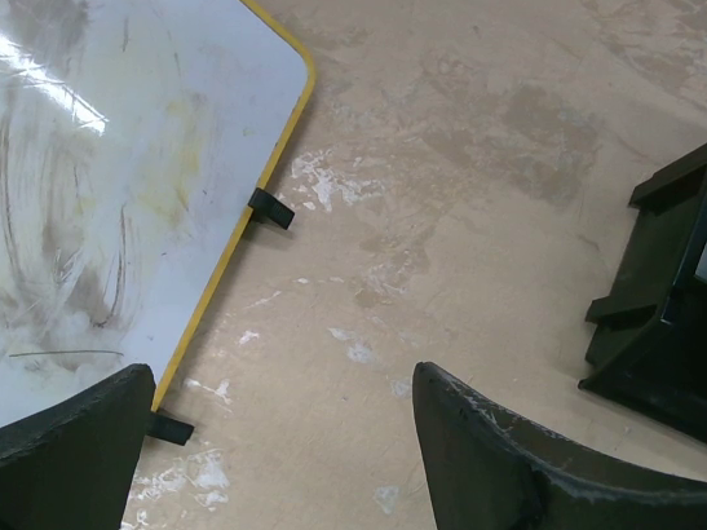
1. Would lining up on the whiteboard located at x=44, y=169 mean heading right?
no
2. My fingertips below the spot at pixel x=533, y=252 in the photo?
yes
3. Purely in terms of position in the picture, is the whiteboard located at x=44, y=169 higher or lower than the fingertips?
higher
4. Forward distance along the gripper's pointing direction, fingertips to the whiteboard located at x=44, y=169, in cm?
13.7 centimeters
